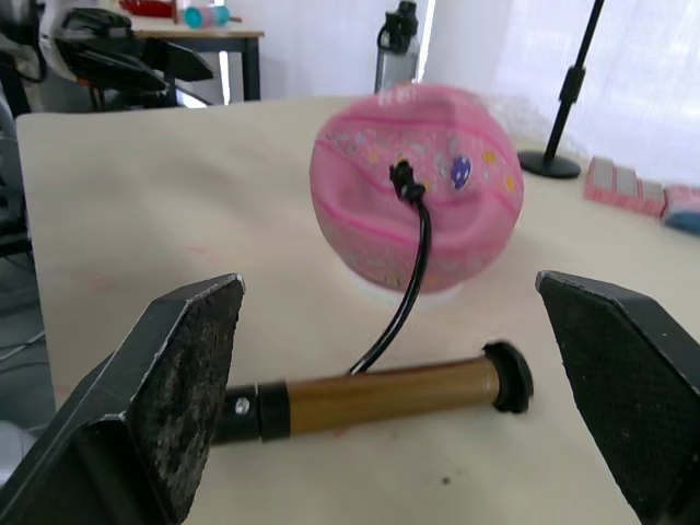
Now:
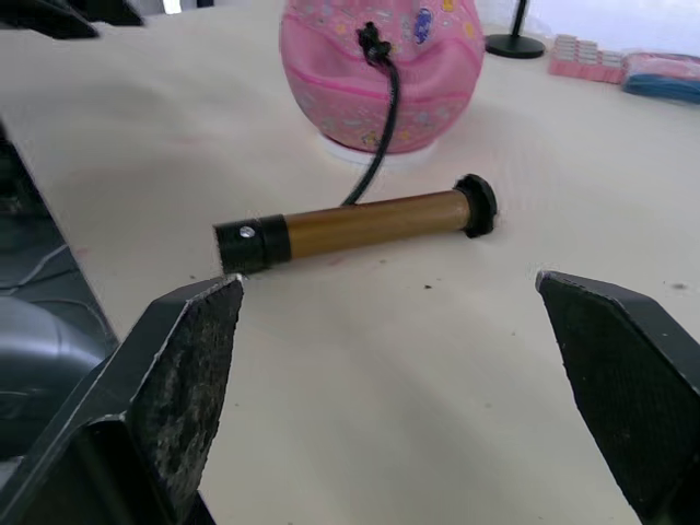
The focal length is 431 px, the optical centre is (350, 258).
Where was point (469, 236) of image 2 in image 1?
[499, 411]
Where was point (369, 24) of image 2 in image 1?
[403, 162]
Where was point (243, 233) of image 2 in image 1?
[237, 407]
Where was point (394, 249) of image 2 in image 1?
[409, 423]
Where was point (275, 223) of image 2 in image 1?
[275, 393]
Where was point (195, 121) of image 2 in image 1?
[215, 228]
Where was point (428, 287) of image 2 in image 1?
[447, 480]
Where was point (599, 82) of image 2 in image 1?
[639, 214]
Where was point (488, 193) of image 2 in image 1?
[523, 369]
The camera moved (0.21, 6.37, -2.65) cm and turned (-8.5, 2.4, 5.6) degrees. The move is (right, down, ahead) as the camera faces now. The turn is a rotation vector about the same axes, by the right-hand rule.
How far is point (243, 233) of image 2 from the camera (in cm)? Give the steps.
Match in image 1: (237, 407)
Lens distortion: small
Corrected for the turn = (237, 407) rotated by (8.5, -2.4, -5.6) degrees = (234, 350)
Parallax in y = 350 - 233 = 117 px
Pixels from centre = 350 - 258 = 92 px
Depth = (focal length * move down - pixels from centre * move ahead) / parallax = (431 * 6.37 - 92 * (-2.65)) / 117 = (2745.47 - (-243.8)) / 117 = 2989.27 / 117 = 25.5 cm
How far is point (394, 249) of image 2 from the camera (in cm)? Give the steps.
Match in image 1: (409, 423)
Lens distortion: small
Corrected for the turn = (409, 423) rotated by (8.5, -2.4, -5.6) degrees = (401, 347)
Parallax in y = 347 - 249 = 98 px
Pixels from centre = 347 - 258 = 89 px
Depth = (focal length * move down - pixels from centre * move ahead) / parallax = (431 * 6.37 - 89 * (-2.65)) / 98 = (2745.47 - (-235.85)) / 98 = 2981.32 / 98 = 30.4 cm
